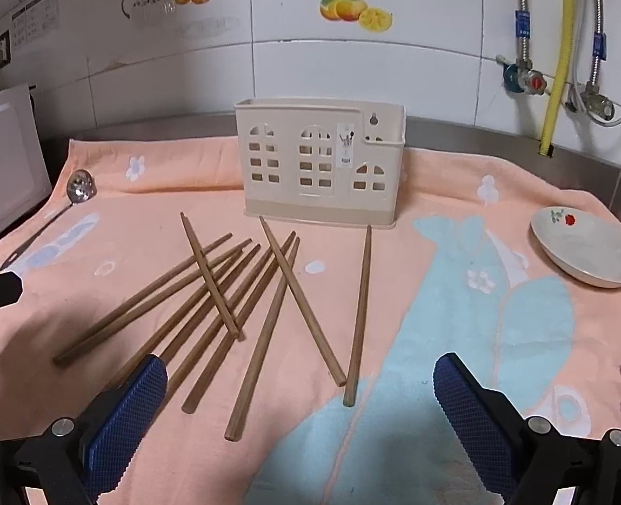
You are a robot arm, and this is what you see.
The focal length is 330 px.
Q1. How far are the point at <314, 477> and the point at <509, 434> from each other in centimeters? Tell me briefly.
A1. Close to 13.8 centimetres.

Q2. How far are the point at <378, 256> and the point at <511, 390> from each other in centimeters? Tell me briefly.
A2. Close to 19.5 centimetres.

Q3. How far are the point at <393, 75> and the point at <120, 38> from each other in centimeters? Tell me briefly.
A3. Close to 45.6 centimetres.

